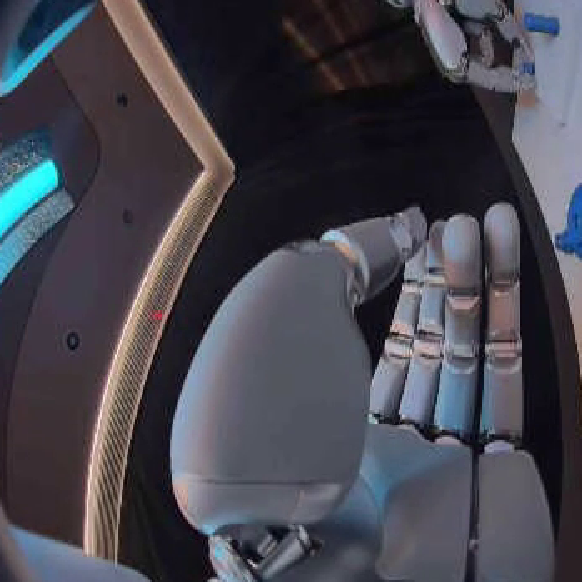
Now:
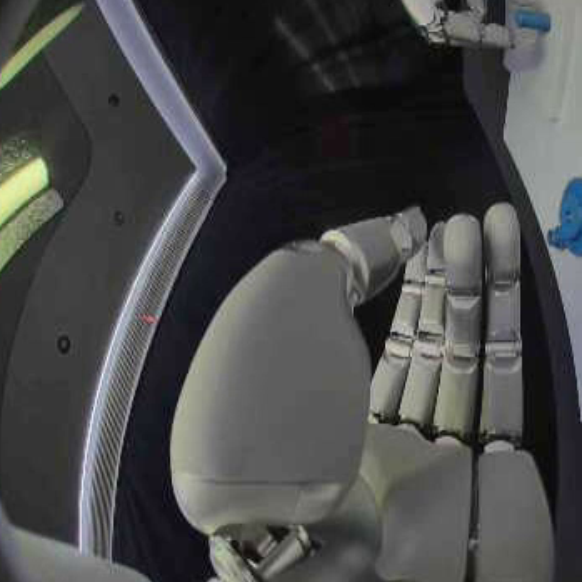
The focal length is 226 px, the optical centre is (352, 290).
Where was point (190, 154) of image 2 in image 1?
[199, 154]
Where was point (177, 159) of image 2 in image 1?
[186, 159]
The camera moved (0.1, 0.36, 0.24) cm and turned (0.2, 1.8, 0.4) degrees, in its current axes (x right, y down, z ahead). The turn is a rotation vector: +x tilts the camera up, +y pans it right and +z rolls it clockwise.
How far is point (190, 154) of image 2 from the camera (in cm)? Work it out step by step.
In image 1: (199, 154)
Lens distortion: too large to triangulate
Estimated depth: about 122.7 cm
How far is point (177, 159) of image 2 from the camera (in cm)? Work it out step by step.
In image 1: (186, 159)
Lens distortion: too large to triangulate
Estimated depth: about 116.7 cm
